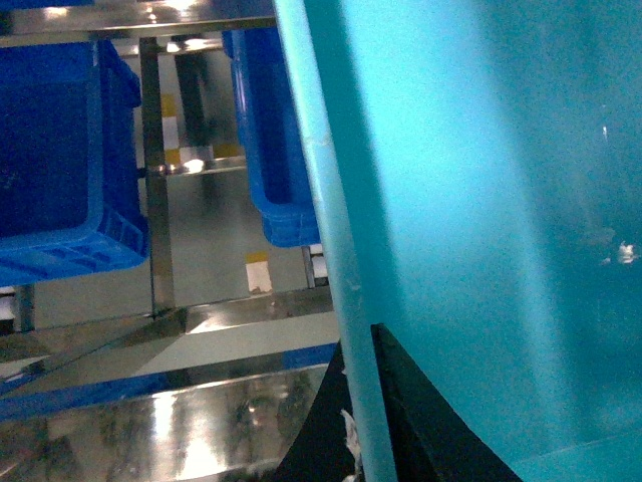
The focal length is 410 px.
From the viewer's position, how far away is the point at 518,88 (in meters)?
0.17

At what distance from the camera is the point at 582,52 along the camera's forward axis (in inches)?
7.06

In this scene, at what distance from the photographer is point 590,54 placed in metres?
0.18

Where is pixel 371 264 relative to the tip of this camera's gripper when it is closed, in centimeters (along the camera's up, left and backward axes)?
(1.7, -0.7, -4.8)

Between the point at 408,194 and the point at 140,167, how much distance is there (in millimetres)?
583

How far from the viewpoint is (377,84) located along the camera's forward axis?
0.16m

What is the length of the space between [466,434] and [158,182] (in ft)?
2.13

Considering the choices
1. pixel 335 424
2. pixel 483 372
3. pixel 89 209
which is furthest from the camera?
pixel 89 209

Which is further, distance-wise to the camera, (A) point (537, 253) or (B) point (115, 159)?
(B) point (115, 159)

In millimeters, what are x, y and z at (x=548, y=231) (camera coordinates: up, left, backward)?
(8, -93, -171)

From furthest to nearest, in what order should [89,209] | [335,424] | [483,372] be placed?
[89,209] → [483,372] → [335,424]

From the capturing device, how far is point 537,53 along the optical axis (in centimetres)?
17.7

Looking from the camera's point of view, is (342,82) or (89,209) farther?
(89,209)

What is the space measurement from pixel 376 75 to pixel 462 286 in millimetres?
89

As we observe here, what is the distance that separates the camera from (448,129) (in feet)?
0.51

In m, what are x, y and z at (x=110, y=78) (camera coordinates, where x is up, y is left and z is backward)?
(0.217, 0.278, -0.512)

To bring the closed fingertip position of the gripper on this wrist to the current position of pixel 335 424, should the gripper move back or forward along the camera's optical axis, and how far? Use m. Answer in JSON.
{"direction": "back", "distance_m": 0.033}

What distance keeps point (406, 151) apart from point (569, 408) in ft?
0.41

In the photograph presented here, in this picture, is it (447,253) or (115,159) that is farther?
(115,159)

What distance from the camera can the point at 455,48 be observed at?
16.4cm

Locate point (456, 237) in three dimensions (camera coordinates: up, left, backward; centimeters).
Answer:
(0.4, -4.9, -15.4)

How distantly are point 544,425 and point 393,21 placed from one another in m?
0.17

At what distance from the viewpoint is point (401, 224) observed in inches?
6.00

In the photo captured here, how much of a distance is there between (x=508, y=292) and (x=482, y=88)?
0.08 m

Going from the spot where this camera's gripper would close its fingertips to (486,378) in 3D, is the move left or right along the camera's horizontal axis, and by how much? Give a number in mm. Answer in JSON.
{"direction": "right", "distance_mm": 50}

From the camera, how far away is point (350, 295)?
7.6 cm

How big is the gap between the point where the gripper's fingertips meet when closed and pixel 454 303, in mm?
63
